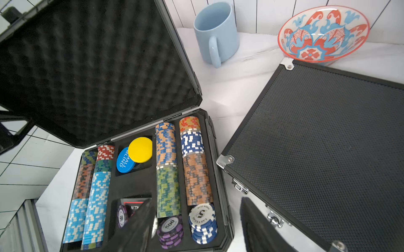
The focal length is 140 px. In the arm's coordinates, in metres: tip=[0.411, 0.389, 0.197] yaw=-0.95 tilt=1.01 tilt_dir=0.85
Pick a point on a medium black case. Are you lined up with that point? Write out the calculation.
Medium black case: at (317, 141)
Going straight down, the gripper lands at: (233, 208)
Offset right in the picture: about 0.124 m
Offset up in the picture: about 0.071 m
Picture right, in the arm's axes = (cos(yaw), sin(yaw)) = (cos(-0.95), sin(-0.95)) = (0.582, -0.813)
Picture up, in the arm's axes = (-sin(yaw), cos(yaw)) = (0.813, 0.582)
Move = offset right * picture right + offset up * picture up = 0.124 * (0.582, -0.813) + 0.071 * (0.813, 0.582) = (0.130, -0.059) m
Target = tip + move = (0.411, 0.389) + (0.130, -0.059) = (0.541, 0.330) m
Distance to move = sqrt(0.130^2 + (-0.059)^2) = 0.143 m
Lined up (within 0.02 m)? 0.143 >= 0.02, so no
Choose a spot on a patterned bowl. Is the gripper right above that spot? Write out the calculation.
Patterned bowl: at (323, 33)
Going straight down, the gripper lands at: (233, 208)
Offset right in the picture: about 0.205 m
Offset up in the picture: about 0.274 m
Picture right, in the arm's axes = (cos(yaw), sin(yaw)) = (cos(-0.95), sin(-0.95)) = (0.582, -0.813)
Picture up, in the arm's axes = (-sin(yaw), cos(yaw)) = (0.813, 0.582)
Move = offset right * picture right + offset up * picture up = 0.205 * (0.582, -0.813) + 0.274 * (0.813, 0.582) = (0.342, -0.007) m
Target = tip + move = (0.411, 0.389) + (0.342, -0.007) = (0.753, 0.382) m
Distance to move = sqrt(0.342^2 + (-0.007)^2) = 0.342 m
Lined up (within 0.02 m)? 0.342 >= 0.02, so no
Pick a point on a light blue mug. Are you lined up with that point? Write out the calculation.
Light blue mug: at (215, 33)
Going straight down, the gripper lands at: (233, 208)
Offset right in the picture: about 0.009 m, ignoring height (the point only appears left of the landing spot because of the viewpoint)
Offset up in the picture: about 0.308 m
Picture right, in the arm's axes = (cos(yaw), sin(yaw)) = (cos(-0.95), sin(-0.95)) = (0.582, -0.813)
Picture up, in the arm's axes = (-sin(yaw), cos(yaw)) = (0.813, 0.582)
Move = offset right * picture right + offset up * picture up = 0.009 * (0.582, -0.813) + 0.308 * (0.813, 0.582) = (0.256, 0.172) m
Target = tip + move = (0.411, 0.389) + (0.256, 0.172) = (0.667, 0.561) m
Distance to move = sqrt(0.256^2 + 0.172^2) = 0.308 m
Lined up (within 0.02 m)? 0.308 >= 0.02, so no
